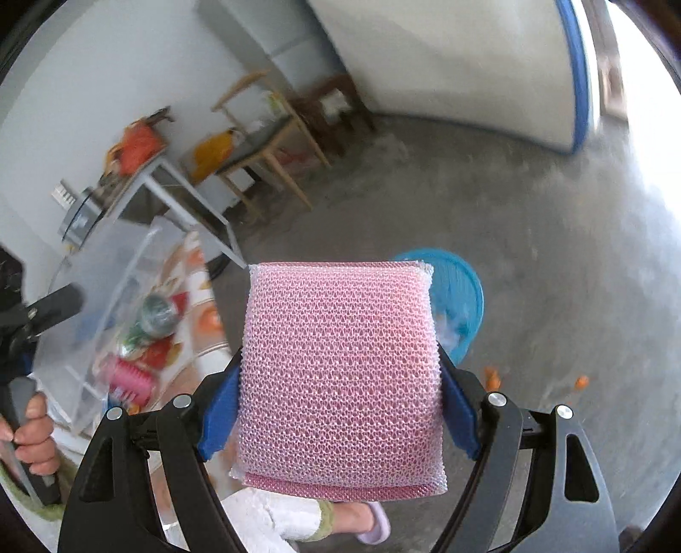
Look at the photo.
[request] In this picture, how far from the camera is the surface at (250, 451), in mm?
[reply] Approximately 79 mm
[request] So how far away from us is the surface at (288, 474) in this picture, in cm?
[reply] Approximately 7.5 cm
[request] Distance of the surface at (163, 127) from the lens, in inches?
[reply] Approximately 60.5 in
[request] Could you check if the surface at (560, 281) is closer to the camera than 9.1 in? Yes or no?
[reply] No
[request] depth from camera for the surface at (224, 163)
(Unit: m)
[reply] Approximately 1.174 m
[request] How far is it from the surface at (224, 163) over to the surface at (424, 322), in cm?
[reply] Approximately 138.9 cm
